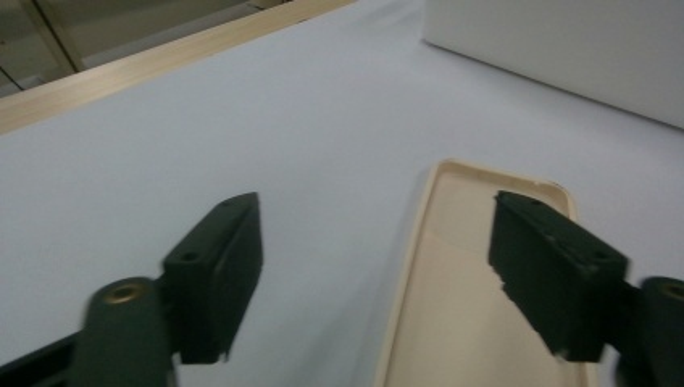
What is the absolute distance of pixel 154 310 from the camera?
2.41 inches

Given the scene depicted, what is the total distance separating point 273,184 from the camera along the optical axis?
21.7 centimetres

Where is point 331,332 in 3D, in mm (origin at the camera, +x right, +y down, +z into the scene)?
(-5, 62, 156)

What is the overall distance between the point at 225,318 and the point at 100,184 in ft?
0.622

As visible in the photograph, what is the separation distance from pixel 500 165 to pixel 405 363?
0.146 m

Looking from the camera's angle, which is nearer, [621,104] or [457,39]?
[621,104]

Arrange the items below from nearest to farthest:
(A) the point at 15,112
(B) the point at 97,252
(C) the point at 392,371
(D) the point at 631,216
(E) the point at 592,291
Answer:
(E) the point at 592,291, (C) the point at 392,371, (B) the point at 97,252, (D) the point at 631,216, (A) the point at 15,112

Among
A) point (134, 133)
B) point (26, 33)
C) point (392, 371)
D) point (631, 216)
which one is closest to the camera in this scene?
point (392, 371)

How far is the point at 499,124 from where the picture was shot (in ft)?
0.857

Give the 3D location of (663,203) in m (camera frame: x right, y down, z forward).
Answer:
(0.195, 0.006, 0.211)

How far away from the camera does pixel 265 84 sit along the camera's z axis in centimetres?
29.5

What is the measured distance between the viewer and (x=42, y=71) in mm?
1112

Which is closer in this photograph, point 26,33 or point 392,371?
point 392,371

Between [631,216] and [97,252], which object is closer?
[97,252]

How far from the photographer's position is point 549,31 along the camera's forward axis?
0.268 m

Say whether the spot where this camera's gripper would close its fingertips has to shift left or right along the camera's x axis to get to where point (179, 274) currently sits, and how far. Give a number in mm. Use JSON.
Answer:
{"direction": "left", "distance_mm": 41}

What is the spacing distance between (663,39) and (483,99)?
0.114 m

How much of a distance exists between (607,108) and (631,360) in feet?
0.934

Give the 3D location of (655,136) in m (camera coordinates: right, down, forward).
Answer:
(0.229, -0.042, 0.254)

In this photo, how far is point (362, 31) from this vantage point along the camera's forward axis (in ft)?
1.204

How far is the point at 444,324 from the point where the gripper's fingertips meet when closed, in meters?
0.079

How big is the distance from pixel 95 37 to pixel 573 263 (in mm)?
1523

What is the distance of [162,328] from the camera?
0.191 ft

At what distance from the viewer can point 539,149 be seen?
243mm

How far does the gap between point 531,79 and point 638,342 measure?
0.297m

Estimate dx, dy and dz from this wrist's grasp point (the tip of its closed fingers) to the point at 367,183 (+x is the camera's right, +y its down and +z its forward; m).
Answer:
(0.006, -0.014, 0.105)

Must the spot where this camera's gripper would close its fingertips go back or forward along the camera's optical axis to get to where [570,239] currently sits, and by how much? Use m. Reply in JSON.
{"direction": "back", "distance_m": 0.038}
